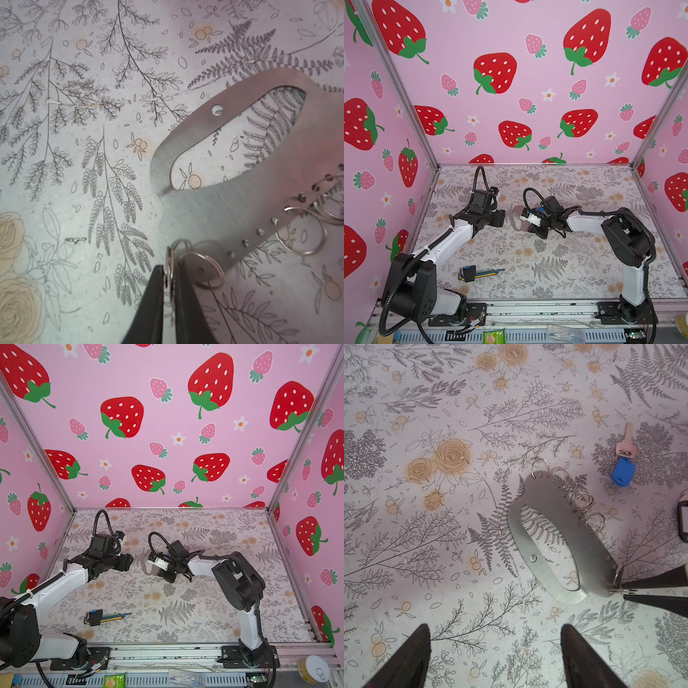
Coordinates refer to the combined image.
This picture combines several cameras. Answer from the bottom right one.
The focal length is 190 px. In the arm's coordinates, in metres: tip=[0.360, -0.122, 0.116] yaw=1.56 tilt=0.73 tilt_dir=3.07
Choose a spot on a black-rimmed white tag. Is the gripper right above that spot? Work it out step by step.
Black-rimmed white tag: pixel (687, 521)
Going straight down, the gripper lands at: (490, 606)
Gap right in the image ~ 0.240 m
Gap up in the image ~ 0.086 m
Image right, in the arm's axes = (cos(yaw), sin(yaw)) = (cos(1.56), sin(1.56)) = (0.011, 1.000)
Image up, in the arm's axes = (-sin(yaw), cos(yaw)) = (-1.000, 0.011)
Move = gap right * image right + gap up * image up = 0.240 * (0.011, 1.000) + 0.086 * (-1.000, 0.011) = (-0.083, 0.241) m
Target = tip + move = (0.360, -0.122) + (-0.083, 0.241) = (0.277, 0.119) m
Length of the move = sqrt((-0.083)**2 + 0.241**2) = 0.255 m
Lined up (within 0.02 m)? 0.255 >= 0.02, so no
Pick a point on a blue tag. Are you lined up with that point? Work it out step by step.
Blue tag: pixel (623, 471)
Going straight down, the gripper lands at: (490, 606)
Gap right in the image ~ 0.162 m
Gap up in the image ~ 0.140 m
Image right, in the arm's axes = (cos(yaw), sin(yaw)) = (cos(1.56), sin(1.56)) = (0.011, 1.000)
Image up, in the arm's axes = (-sin(yaw), cos(yaw)) = (-1.000, 0.011)
Move = gap right * image right + gap up * image up = 0.162 * (0.011, 1.000) + 0.140 * (-1.000, 0.011) = (-0.138, 0.164) m
Target = tip + move = (0.360, -0.122) + (-0.138, 0.164) = (0.222, 0.042) m
Length of the move = sqrt((-0.138)**2 + 0.164**2) = 0.214 m
Lined up (within 0.02 m)? 0.214 >= 0.02, so no
